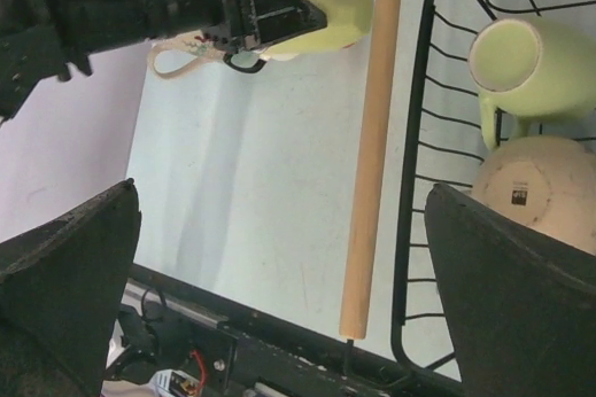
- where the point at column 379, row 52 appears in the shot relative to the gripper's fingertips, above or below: above
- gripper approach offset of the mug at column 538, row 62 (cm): 17.4
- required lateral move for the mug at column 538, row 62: right
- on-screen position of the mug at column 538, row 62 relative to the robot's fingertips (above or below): above
